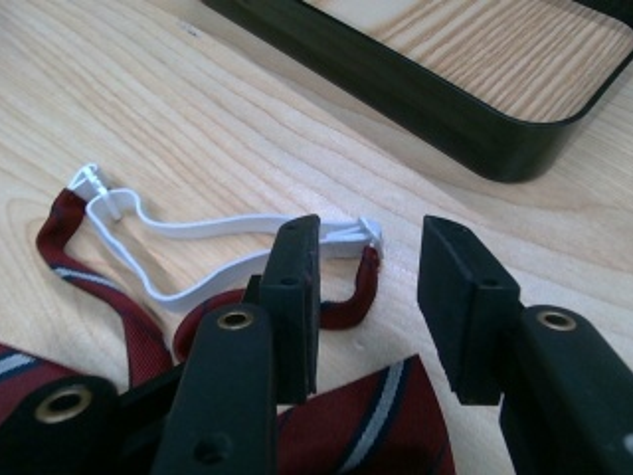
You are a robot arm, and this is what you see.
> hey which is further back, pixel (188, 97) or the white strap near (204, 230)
pixel (188, 97)
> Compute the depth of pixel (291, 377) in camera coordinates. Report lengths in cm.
7.6 cm
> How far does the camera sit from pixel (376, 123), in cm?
16.8 cm
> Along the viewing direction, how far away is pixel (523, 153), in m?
0.133 m
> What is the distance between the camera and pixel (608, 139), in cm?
15.4 cm
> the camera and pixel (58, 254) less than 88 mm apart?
no
